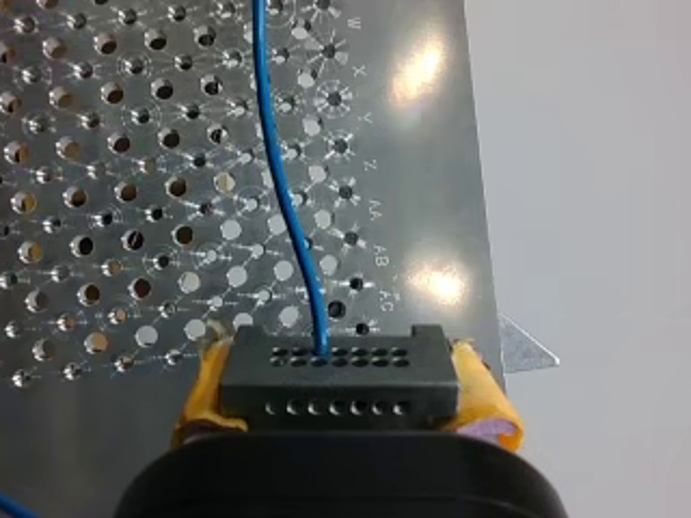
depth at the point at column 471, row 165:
0.289 metres
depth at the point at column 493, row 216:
0.307 metres
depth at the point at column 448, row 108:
0.288 metres
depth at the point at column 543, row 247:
0.311 metres
